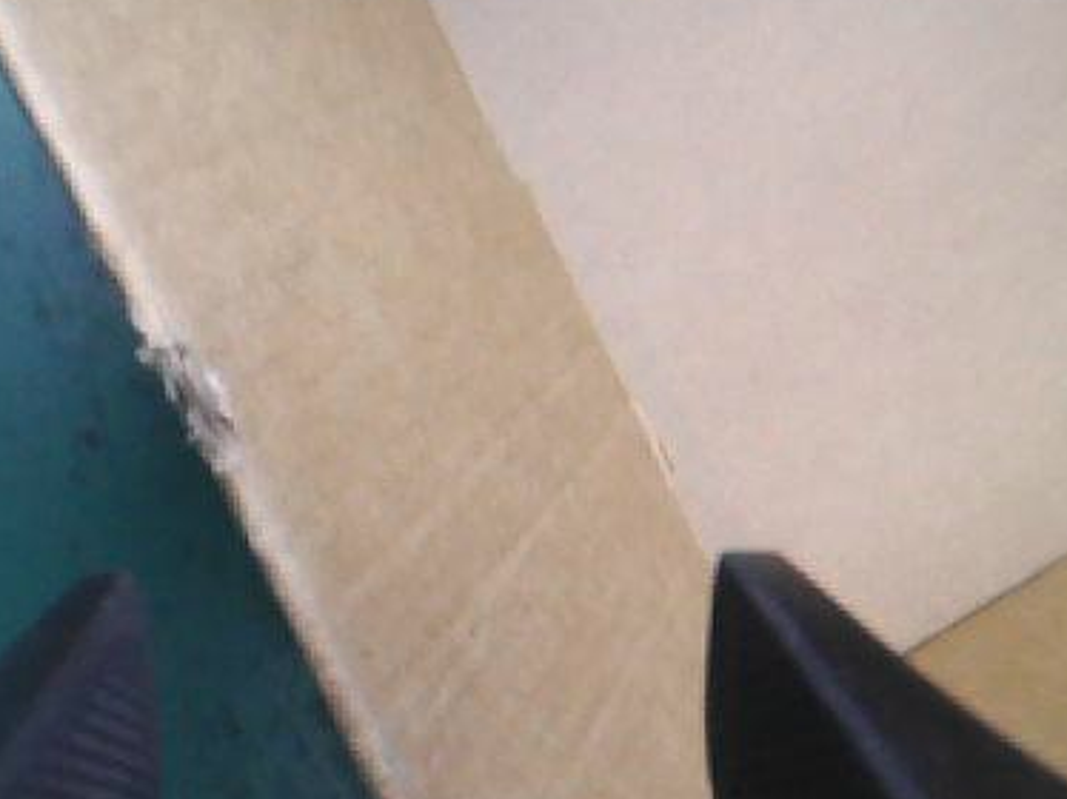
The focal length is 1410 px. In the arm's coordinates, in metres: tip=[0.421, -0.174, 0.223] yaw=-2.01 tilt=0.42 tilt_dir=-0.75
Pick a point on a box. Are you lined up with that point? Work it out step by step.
Box: at (634, 126)
Spot straight below the gripper: (321, 497)
Offset right in the picture ≈ 0.062 m
Offset up in the picture ≈ 0.070 m
Picture right, in the arm's axes = (cos(yaw), sin(yaw)) = (cos(-2.01), sin(-2.01)) = (-0.425, -0.905)
Picture up, in the arm's axes = (-sin(yaw), cos(yaw)) = (0.905, -0.425)
Move = offset right × picture right + offset up × picture up = 0.062 × (-0.425, -0.905) + 0.070 × (0.905, -0.425) = (0.037, -0.086) m
Goal = tip + move = (0.421, -0.174) + (0.037, -0.086) = (0.458, -0.260) m
Distance to move = √(0.037² + (-0.086)²) = 0.094 m
Lined up (within 0.02 m)? 0.094 ≥ 0.02, so no
